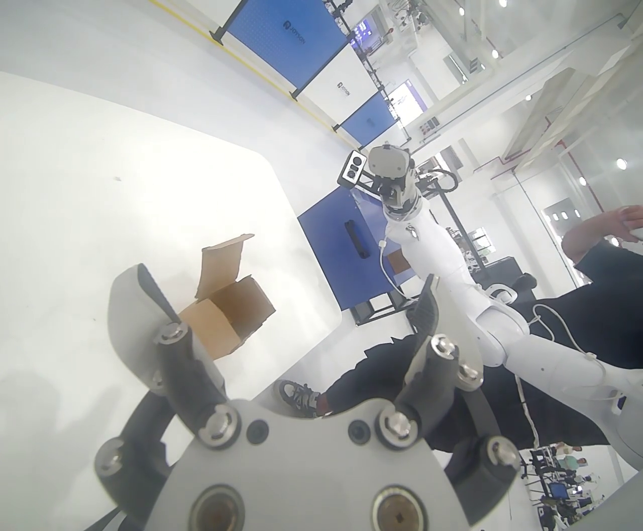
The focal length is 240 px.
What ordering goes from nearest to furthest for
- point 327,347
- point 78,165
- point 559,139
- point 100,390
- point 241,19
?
point 100,390 < point 78,165 < point 327,347 < point 241,19 < point 559,139

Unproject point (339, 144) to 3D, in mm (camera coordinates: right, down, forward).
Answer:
(516, -2287, 4522)

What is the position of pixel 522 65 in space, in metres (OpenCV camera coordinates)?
(3.785, -3.603, 3.894)

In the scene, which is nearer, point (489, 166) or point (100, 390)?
point (100, 390)

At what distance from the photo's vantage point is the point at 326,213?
0.87m

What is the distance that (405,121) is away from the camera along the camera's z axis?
532.2 centimetres

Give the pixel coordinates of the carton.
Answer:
[229,307]

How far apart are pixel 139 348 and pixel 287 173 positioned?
2554 millimetres

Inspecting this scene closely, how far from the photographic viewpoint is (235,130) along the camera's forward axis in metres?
2.06

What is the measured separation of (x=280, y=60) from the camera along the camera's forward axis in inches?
117.51

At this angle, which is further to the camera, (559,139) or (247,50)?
(559,139)

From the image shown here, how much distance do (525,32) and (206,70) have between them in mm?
5641

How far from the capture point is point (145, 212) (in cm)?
38.9

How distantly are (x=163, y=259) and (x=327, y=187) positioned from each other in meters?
2.96

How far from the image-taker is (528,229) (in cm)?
564.3

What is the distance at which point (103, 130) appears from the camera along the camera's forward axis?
0.39 metres

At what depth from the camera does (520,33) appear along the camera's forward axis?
3.84 meters

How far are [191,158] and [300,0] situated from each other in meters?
3.29
